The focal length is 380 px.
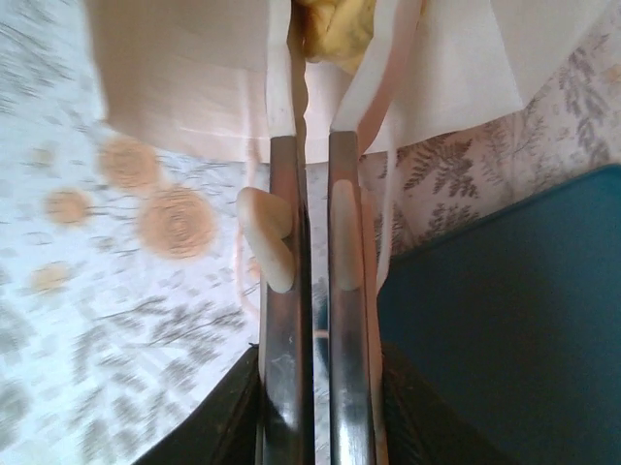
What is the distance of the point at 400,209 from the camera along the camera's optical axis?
239mm

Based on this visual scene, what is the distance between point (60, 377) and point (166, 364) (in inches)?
2.00

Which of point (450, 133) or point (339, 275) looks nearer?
point (339, 275)

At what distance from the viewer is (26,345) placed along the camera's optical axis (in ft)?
0.613

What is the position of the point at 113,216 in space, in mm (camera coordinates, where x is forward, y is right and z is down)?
(200, -106, -10)

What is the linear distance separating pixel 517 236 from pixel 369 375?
8.58 inches

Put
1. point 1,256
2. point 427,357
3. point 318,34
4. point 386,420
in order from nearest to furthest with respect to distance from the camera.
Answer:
1. point 386,420
2. point 318,34
3. point 1,256
4. point 427,357

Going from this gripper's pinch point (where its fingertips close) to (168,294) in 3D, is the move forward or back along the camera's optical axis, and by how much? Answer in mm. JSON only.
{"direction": "forward", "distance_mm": 108}

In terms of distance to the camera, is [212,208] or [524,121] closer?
[212,208]

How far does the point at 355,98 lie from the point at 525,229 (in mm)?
207

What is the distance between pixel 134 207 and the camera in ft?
0.664

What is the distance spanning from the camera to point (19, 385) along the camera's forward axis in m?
0.185

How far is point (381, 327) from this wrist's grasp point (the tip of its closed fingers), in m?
0.138

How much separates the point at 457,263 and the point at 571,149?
0.425ft

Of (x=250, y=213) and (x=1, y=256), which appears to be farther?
(x=1, y=256)

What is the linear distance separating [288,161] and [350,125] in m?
0.019

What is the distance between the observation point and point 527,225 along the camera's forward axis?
25.5 cm

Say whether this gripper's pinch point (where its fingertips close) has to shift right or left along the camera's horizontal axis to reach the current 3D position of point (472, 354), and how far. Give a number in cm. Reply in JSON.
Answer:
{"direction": "right", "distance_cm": 10.0}

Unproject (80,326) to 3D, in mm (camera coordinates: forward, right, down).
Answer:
(193, -119, 47)

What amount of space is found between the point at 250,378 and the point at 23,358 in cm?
17.7

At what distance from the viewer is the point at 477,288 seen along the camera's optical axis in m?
0.243

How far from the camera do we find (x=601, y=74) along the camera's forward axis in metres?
0.285

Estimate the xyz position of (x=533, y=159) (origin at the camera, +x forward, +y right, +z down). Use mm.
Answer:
(265, 156, -54)

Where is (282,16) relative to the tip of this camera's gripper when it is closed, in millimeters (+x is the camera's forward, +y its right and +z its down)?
(15, -11, -97)

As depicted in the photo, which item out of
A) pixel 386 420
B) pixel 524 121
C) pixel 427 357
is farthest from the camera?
pixel 524 121

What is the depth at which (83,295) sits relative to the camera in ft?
0.637

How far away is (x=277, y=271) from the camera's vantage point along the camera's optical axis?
8.3cm
